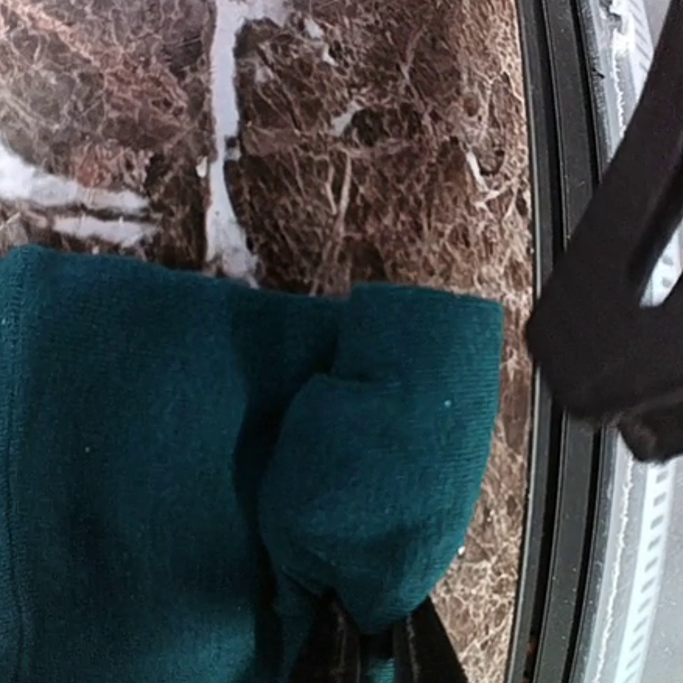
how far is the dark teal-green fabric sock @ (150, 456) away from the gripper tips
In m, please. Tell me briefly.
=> Right now, the dark teal-green fabric sock @ (150, 456) is 0.049 meters from the gripper tips.
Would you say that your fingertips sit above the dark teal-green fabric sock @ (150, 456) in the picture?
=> No.
